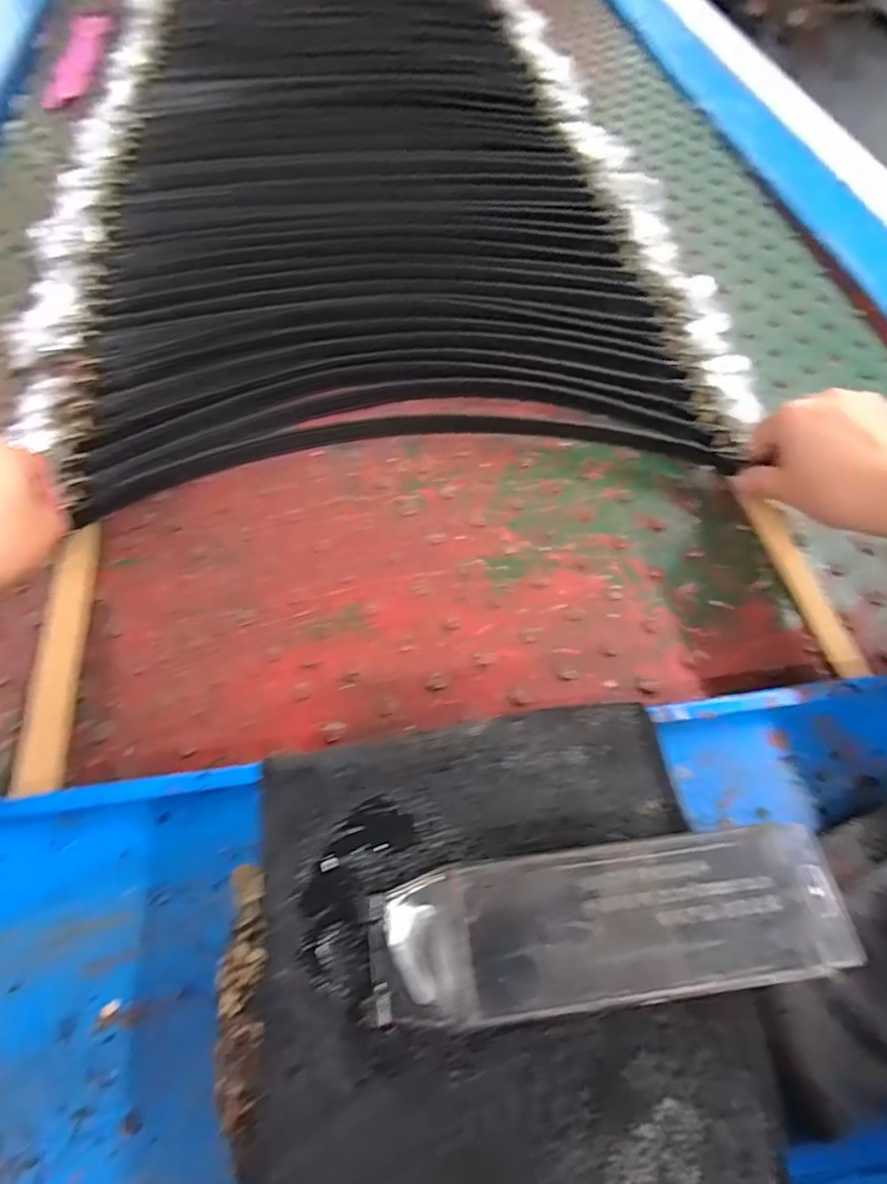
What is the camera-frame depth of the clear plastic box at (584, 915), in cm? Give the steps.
Opposite edges: (371, 965), (842, 896)
True size across the view ≈ 15.2 cm
Apparent size = √((842 − 371)² + (965 − 896)²) = 476 px
Focal length ≈ 620 px
Depth = focal length × true size ÷ apparent size = 620 × 15.2 ÷ 476 = 19.8 cm
